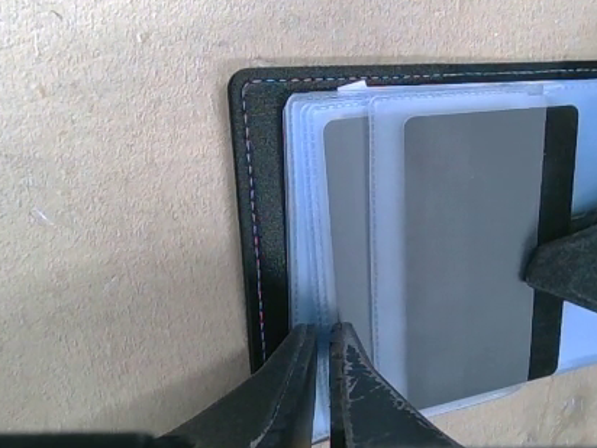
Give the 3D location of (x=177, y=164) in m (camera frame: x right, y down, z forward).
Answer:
(-0.028, -0.014, 0.136)

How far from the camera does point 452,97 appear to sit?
5.74 inches

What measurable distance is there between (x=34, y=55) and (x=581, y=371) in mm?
197

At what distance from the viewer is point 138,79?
0.13 metres

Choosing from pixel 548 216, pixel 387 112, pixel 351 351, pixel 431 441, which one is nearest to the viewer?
pixel 431 441

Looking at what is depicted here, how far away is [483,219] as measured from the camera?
0.15 m

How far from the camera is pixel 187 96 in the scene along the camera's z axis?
13.4 cm

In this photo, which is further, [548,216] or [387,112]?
[548,216]

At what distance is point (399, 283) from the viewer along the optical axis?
5.92 inches

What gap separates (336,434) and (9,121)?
94 mm

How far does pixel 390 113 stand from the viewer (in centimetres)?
14.0

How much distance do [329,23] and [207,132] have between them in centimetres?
4.1

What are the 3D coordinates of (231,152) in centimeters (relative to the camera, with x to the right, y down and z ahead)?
(-1.6, -1.7, 14.0)

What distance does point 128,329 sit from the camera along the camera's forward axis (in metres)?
0.14

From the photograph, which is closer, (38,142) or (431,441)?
(431,441)

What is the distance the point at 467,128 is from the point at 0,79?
0.11 metres

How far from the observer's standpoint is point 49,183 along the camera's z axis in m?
0.13

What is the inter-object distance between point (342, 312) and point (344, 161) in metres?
0.04

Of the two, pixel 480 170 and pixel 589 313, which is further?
pixel 589 313

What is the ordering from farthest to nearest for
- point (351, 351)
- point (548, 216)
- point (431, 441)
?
point (548, 216) > point (351, 351) > point (431, 441)

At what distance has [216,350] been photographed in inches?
5.84

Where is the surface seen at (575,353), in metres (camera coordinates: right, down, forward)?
(0.094, 0.044, 0.180)

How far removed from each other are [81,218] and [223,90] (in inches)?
1.71
